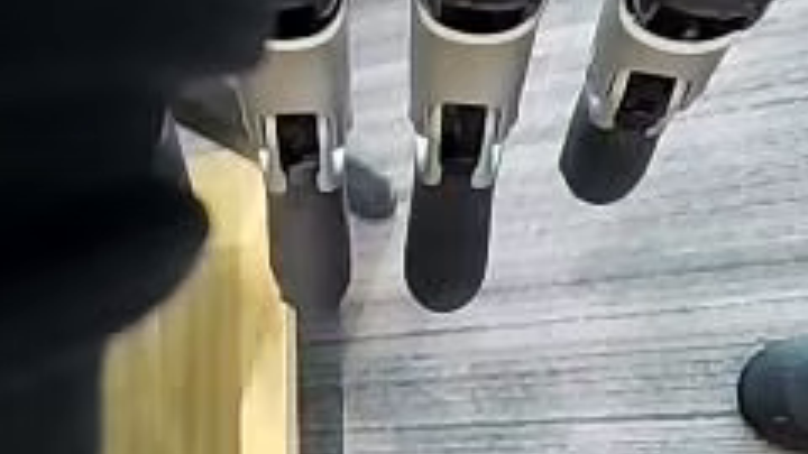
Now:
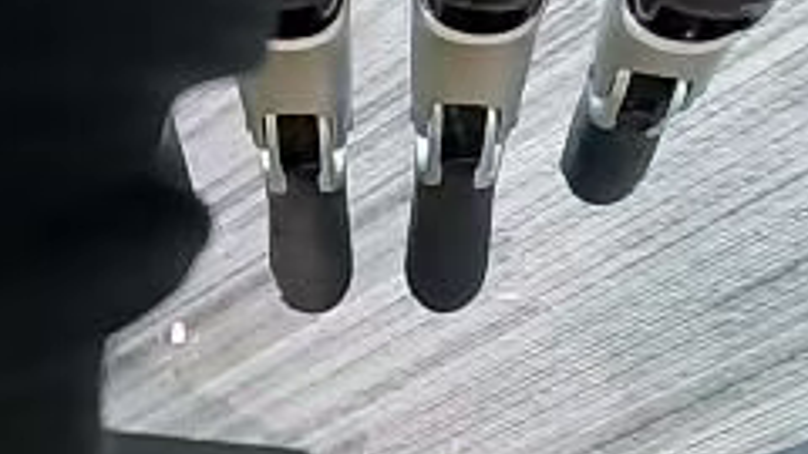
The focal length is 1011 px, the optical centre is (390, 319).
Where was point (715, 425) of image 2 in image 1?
[798, 288]
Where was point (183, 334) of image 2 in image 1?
hidden
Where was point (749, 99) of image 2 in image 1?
out of view
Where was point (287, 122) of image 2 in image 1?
on the gripper
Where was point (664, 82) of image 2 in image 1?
on the gripper
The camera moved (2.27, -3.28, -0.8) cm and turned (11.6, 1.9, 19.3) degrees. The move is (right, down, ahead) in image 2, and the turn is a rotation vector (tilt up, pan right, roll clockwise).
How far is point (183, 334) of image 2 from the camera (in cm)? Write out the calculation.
In image 1: hidden, so can't triangulate
Depth by eye ≈ 69.7 cm
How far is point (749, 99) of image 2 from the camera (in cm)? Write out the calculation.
In image 1: out of view, so can't triangulate
Depth by eye ≈ 55.2 cm
